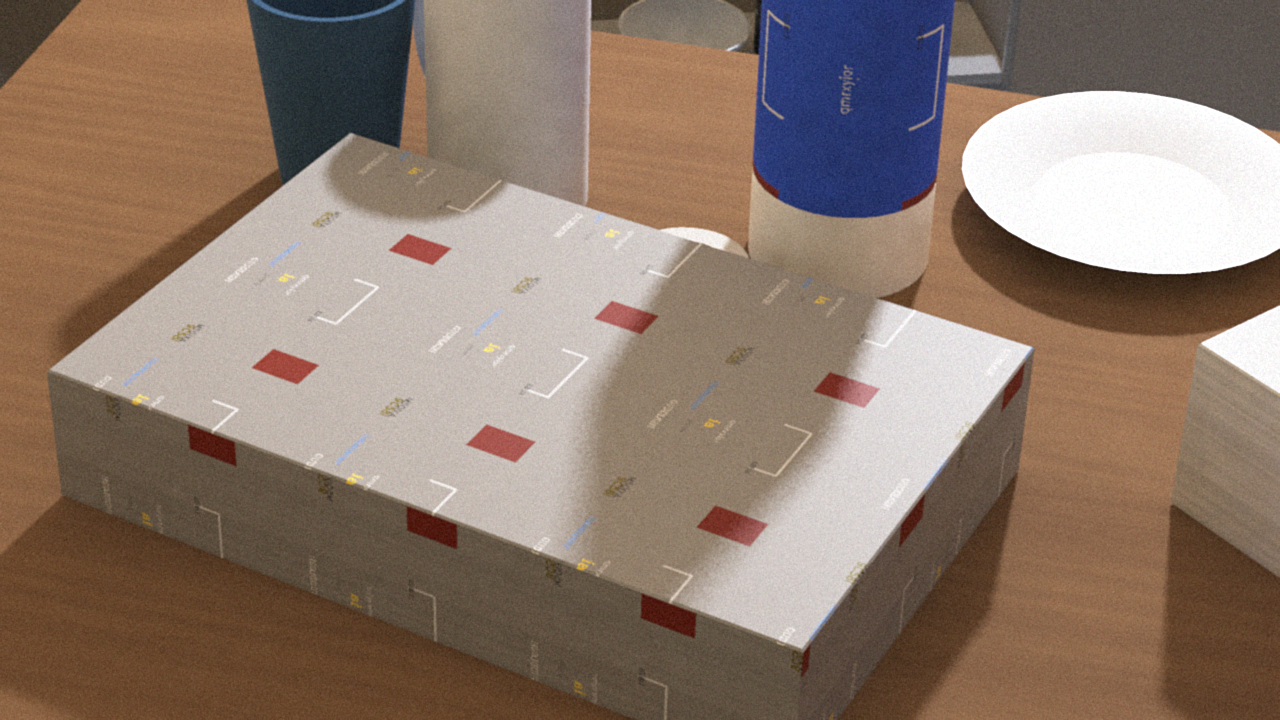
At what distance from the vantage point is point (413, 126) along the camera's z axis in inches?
48.68

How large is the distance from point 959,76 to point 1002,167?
1.86m

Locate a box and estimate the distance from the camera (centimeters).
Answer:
(549, 436), 95.4 centimeters

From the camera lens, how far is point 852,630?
2.977 ft

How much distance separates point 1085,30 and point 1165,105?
6.407ft

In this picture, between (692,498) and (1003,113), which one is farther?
(1003,113)

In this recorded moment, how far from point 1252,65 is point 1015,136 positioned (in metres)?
1.96

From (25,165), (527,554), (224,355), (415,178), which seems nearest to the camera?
(527,554)

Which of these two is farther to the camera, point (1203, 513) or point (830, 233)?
point (830, 233)

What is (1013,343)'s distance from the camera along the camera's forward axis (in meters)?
1.01

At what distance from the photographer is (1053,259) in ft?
3.81

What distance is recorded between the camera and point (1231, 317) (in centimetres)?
112.8

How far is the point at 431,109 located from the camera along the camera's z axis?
115.1 centimetres

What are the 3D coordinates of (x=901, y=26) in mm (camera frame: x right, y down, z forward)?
(101, -128, 1060)

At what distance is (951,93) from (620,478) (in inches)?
15.91

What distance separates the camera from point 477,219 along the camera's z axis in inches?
42.04

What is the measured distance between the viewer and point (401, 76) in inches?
45.62

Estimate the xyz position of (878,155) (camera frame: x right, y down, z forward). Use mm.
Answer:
(94, -81, 1092)
